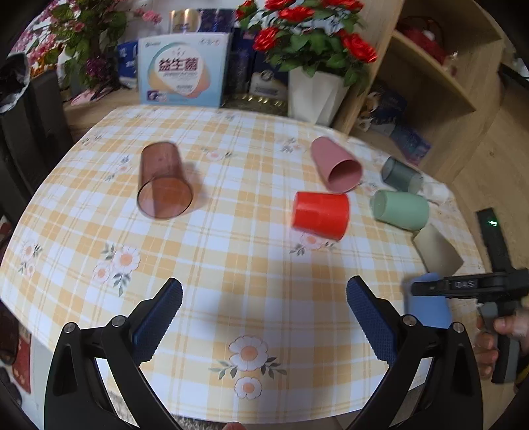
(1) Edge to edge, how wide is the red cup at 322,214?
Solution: 7.1 cm
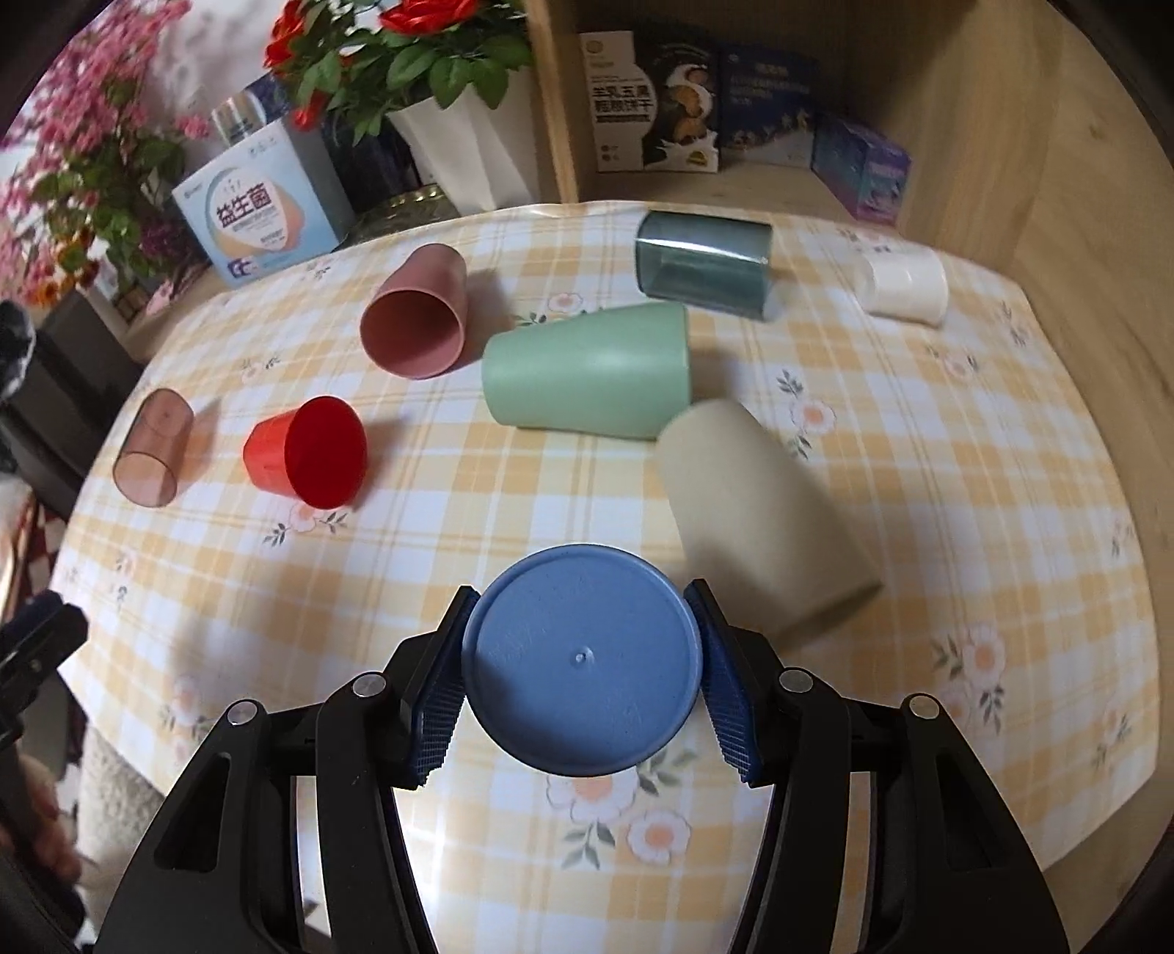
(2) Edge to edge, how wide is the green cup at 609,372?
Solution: 6.1 cm
